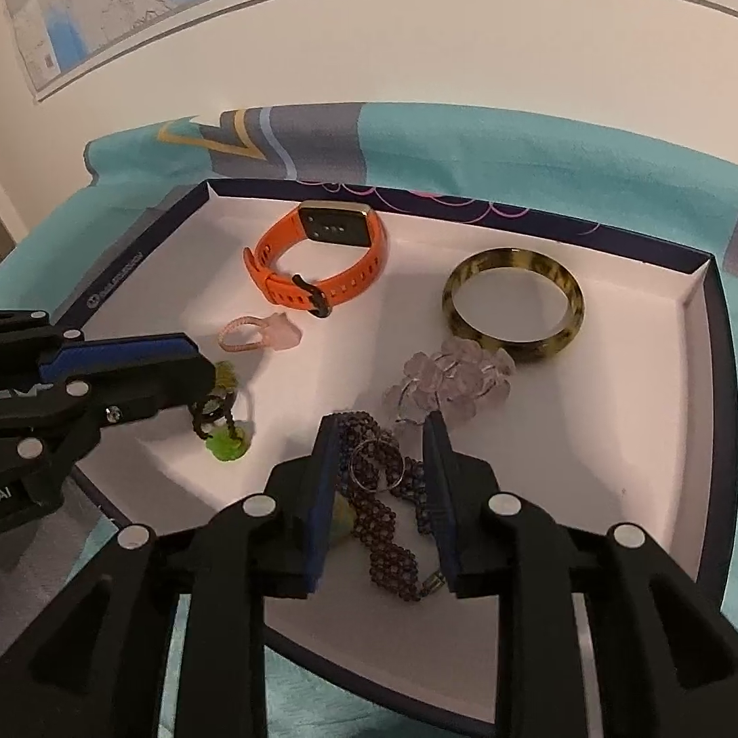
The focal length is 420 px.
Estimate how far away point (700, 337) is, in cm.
13.6
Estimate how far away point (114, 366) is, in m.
0.10
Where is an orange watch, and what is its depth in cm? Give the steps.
Location: (317, 219)
Edges: (266, 298), (375, 213)
Span in pixels = √((375 − 266)² + (298 − 213)²) = 138 px
Actual span ≈ 6.7 cm
Depth = focal length × actual span ÷ span in pixels = 420 × 6.7 ÷ 138 = 20.4 cm
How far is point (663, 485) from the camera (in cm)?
11.3
